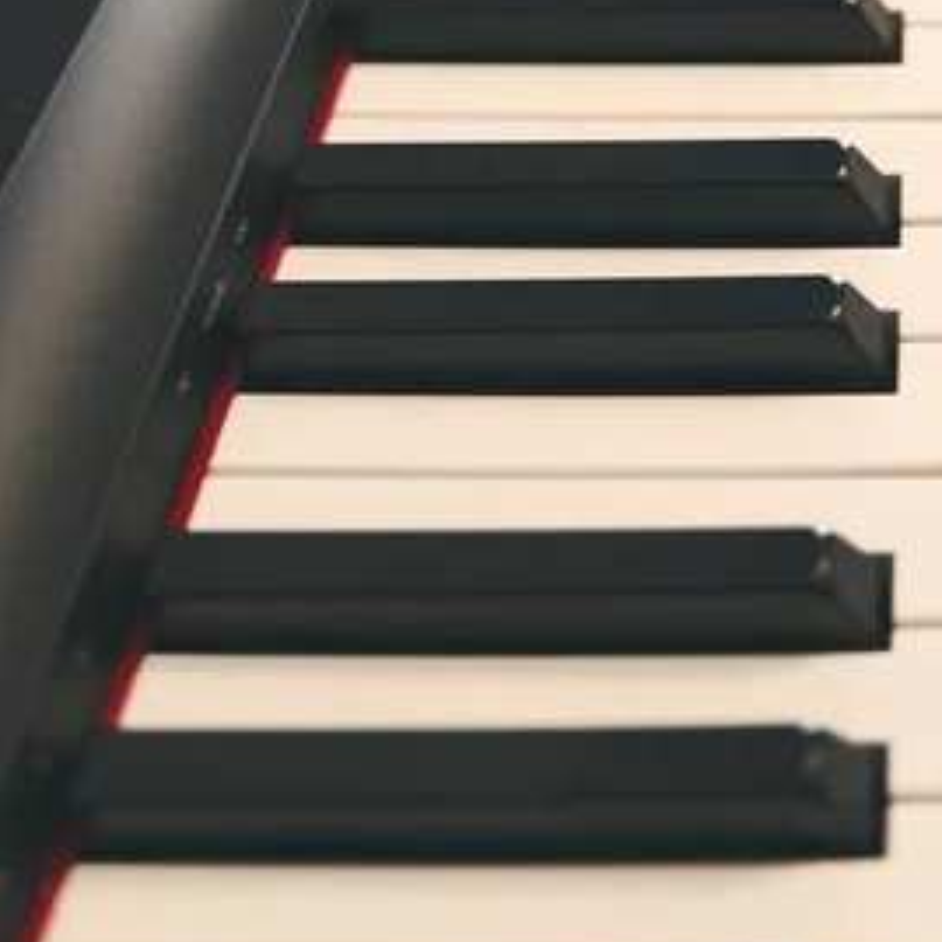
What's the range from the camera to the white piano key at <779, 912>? 36.4 centimeters
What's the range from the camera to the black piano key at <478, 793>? 37.2 centimeters
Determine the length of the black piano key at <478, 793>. 9.6 centimeters
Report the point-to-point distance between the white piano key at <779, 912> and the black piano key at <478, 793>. 3.9 centimeters
